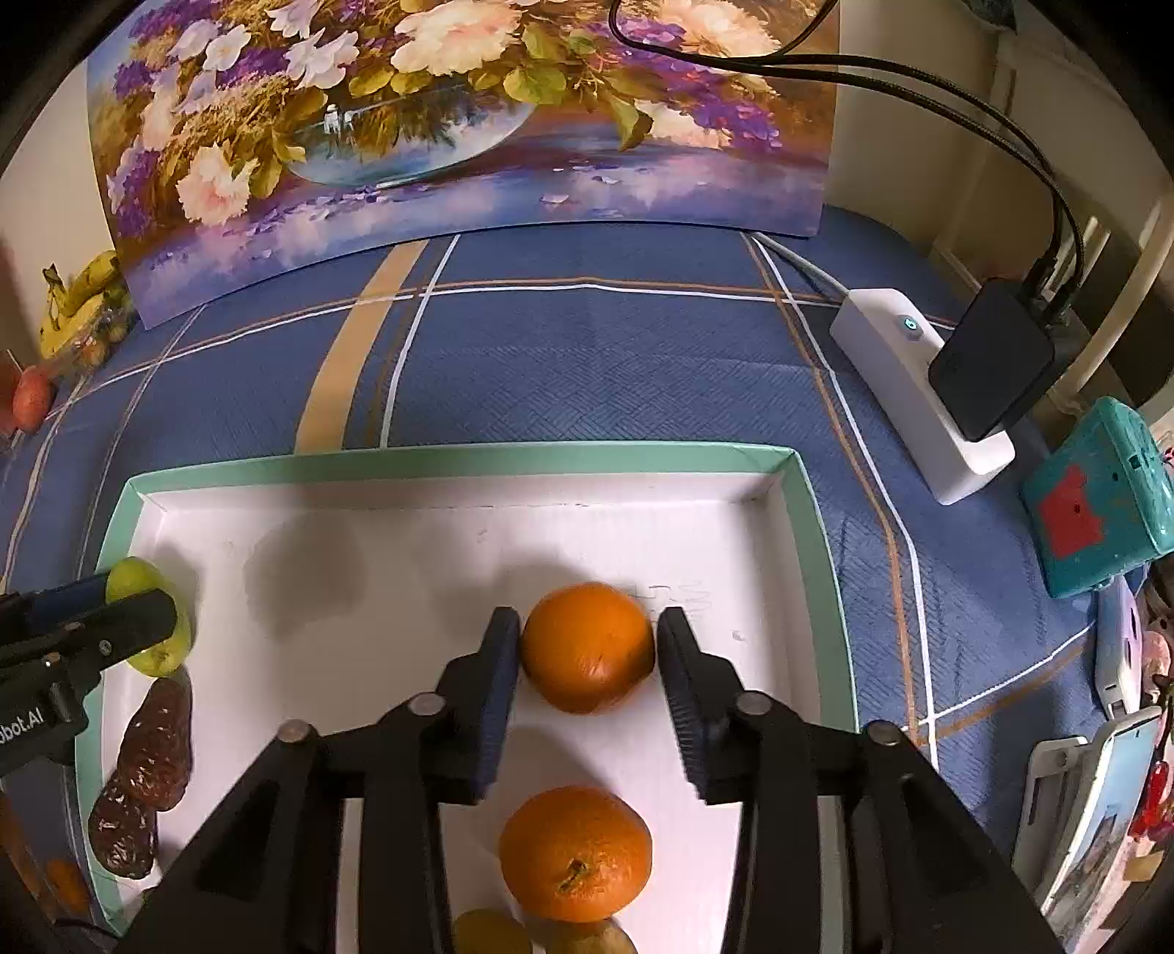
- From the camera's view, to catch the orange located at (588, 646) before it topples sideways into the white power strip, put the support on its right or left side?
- Right
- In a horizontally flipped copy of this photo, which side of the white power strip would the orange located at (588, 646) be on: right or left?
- Right
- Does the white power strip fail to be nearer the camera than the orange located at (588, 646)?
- Yes
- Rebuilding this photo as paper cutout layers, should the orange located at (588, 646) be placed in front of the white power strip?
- Yes
